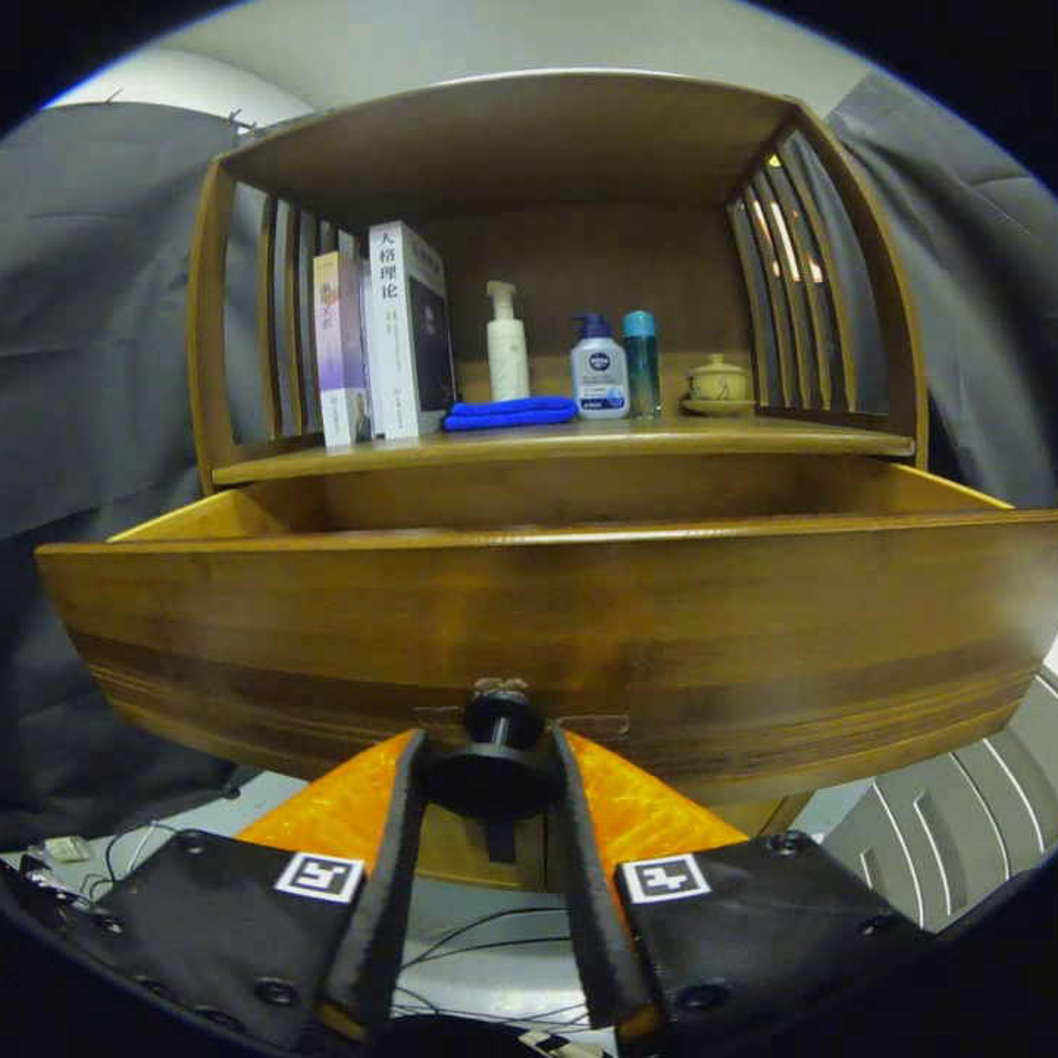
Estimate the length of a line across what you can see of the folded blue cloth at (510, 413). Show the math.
Actual size ≈ 13.4 cm
Edges: (442, 420), (578, 407)
Apparent size = sqrt((578 - 442)^2 + (420 - 407)^2) = 137 px
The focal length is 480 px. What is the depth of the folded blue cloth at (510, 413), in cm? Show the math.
Distance = focal length * actual size / apparent size = 480 * 13.4 / 137 = 46.9 cm
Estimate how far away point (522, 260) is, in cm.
53.3
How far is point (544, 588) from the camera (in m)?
0.138
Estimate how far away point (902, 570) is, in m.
0.116
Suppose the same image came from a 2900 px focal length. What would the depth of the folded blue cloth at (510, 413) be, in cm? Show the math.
Distance = focal length * actual size / apparent size = 2900 * 13.4 / 137 = 283.6 cm
